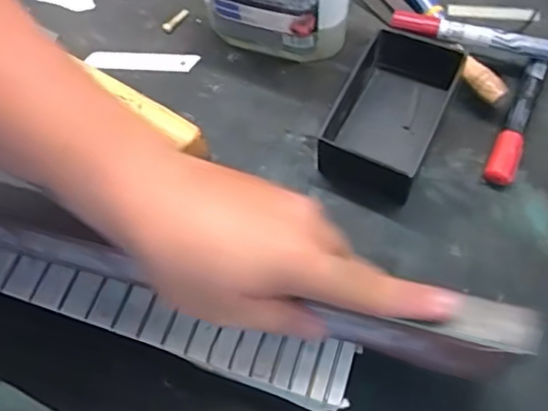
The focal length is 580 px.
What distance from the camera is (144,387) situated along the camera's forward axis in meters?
0.38

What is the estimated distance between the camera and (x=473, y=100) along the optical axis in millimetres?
472

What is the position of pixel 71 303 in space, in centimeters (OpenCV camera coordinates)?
(-13.4, 6.5, 38.3)

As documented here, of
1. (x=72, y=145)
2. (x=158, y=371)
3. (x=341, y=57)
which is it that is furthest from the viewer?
(x=341, y=57)

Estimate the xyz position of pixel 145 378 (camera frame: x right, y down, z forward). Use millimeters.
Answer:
(-85, 114, 382)

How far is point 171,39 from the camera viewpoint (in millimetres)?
543

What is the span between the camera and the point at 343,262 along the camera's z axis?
0.31 metres

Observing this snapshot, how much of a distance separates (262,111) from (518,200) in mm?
218

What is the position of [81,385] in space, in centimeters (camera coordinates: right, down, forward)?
(-12.6, 11.8, 38.1)

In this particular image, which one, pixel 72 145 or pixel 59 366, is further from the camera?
pixel 59 366

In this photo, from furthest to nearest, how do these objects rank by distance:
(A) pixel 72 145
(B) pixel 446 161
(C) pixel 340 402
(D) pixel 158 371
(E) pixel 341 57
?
(E) pixel 341 57 > (B) pixel 446 161 > (D) pixel 158 371 > (C) pixel 340 402 > (A) pixel 72 145

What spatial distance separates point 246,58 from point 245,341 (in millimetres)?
276

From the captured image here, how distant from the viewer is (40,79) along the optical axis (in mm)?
282

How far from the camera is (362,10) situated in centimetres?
54.4

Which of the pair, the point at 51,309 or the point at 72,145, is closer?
the point at 72,145

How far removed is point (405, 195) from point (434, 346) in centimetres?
13.1

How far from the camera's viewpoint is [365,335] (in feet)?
1.12

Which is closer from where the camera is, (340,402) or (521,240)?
(340,402)

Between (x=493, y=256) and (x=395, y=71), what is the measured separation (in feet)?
0.60

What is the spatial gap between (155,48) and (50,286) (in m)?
0.25

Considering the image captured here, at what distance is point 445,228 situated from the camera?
41.8 centimetres

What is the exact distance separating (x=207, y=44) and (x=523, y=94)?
0.28 metres

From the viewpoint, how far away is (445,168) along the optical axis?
0.45m
